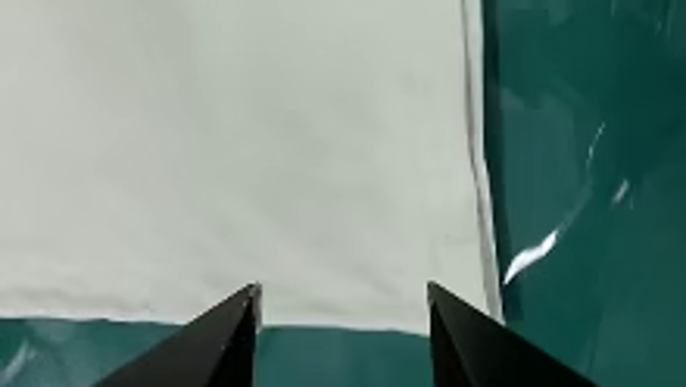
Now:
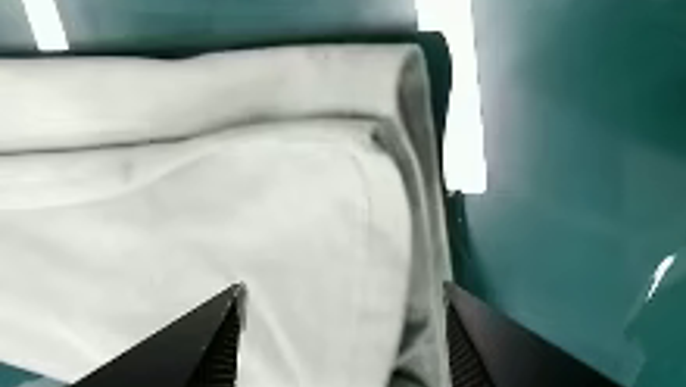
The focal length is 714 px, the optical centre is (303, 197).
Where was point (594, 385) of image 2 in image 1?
on the gripper
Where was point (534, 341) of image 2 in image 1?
on the gripper
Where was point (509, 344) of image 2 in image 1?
on the gripper
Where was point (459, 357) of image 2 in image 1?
on the gripper
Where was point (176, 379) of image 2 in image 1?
on the gripper
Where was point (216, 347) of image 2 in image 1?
on the gripper
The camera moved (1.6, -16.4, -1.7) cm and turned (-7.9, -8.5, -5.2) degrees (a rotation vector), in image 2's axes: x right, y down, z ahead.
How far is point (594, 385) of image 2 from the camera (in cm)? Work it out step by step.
Match in image 1: it moves with the camera, so can't triangulate
Depth by eye: about 11.2 cm
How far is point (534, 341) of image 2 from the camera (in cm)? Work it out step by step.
Match in image 1: it moves with the camera, so can't triangulate
Depth by eye: about 13.0 cm
